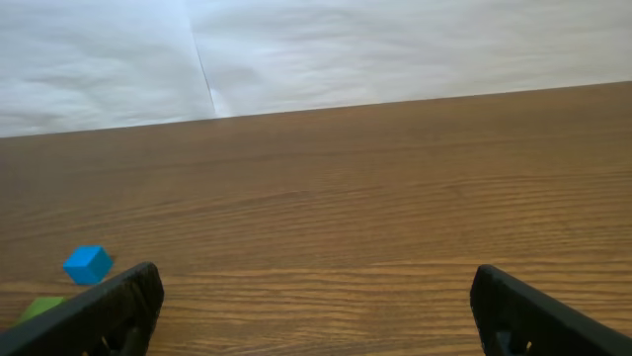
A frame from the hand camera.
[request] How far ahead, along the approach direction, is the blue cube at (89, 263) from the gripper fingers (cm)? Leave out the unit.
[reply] 16.1
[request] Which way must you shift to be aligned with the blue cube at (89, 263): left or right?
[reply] left
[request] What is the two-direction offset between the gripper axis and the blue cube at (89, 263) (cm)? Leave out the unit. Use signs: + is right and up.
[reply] [-22.3, -14.5]
